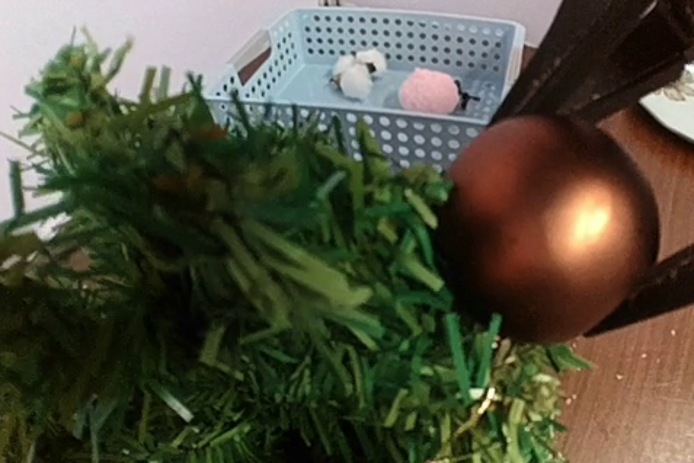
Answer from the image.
Operator: Would the basket at (475, 50) be on the left or right hand side of a person facing the camera head-on?
Robot: left
Operator: Would a gripper nudging the basket at (475, 50) straight to the image's closest side edge push it left or right?
Robot: right
